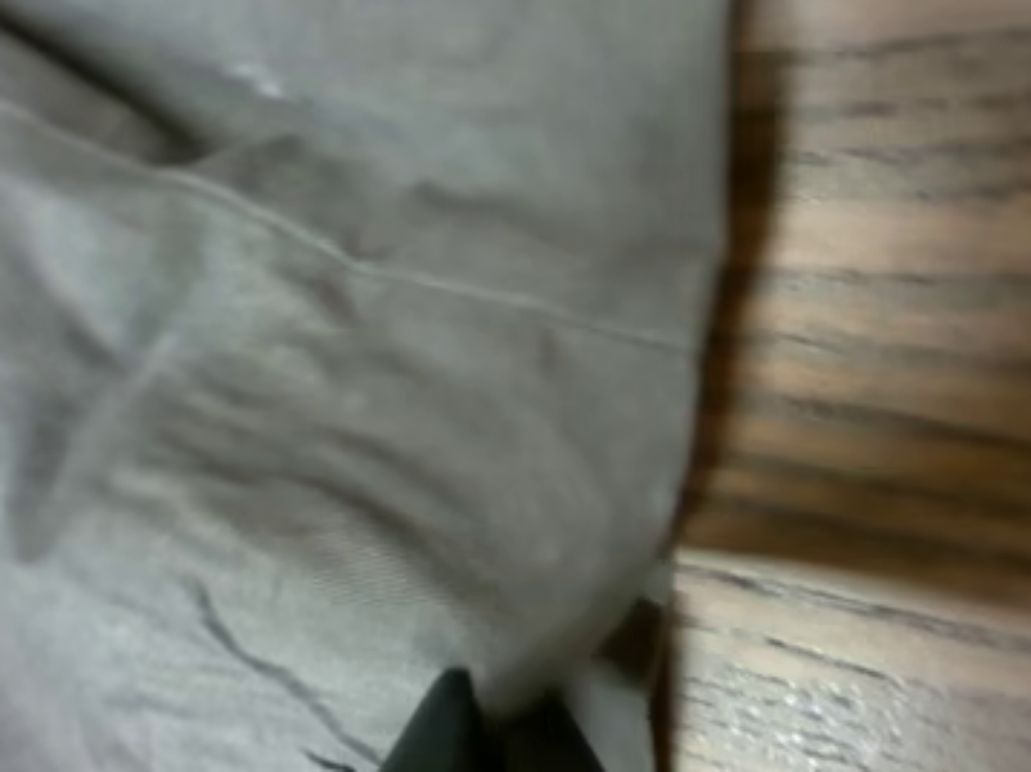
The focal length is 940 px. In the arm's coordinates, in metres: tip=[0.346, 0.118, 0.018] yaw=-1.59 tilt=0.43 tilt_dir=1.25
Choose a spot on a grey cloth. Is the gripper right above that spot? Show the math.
Grey cloth: pixel (148, 188)
Where the gripper would land: (578, 595)
Gap right in the picture ≈ -0.064 m
Gap up in the picture ≈ 0.049 m
Picture right, in the arm's axes = (cos(yaw), sin(yaw)) = (cos(-1.59), sin(-1.59)) = (-0.019, -1.000)
Picture up, in the arm's axes = (-sin(yaw), cos(yaw)) = (1.000, -0.019)
Move = gap right × picture right + gap up × picture up = -0.064 × (-0.019, -1.000) + 0.049 × (1.000, -0.019) = (0.050, 0.063) m
New position = tip + move = (0.346, 0.118) + (0.050, 0.063) = (0.396, 0.181) m
Length of the move = √(0.050² + 0.063²) = 0.080 m
Lined up (within 0.02 m)? 0.080 ≥ 0.02, so no
